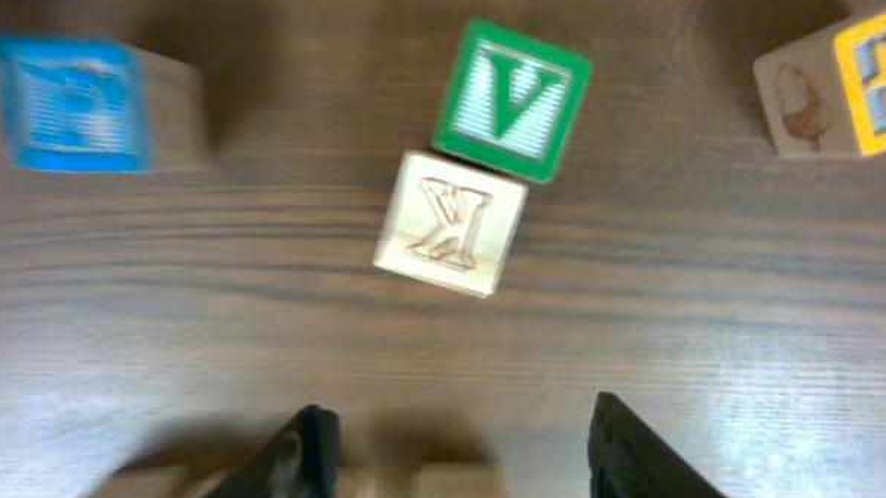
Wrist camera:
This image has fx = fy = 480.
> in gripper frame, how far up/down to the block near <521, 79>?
6.0 centimetres up
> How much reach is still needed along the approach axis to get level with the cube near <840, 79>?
around 5.0 centimetres
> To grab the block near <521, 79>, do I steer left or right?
right
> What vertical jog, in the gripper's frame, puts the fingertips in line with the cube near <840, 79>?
6.1 centimetres up
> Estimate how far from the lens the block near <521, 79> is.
around 11.5 centimetres
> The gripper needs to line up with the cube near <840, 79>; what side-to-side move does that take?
9.4 centimetres right
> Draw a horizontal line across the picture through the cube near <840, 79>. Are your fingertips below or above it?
below
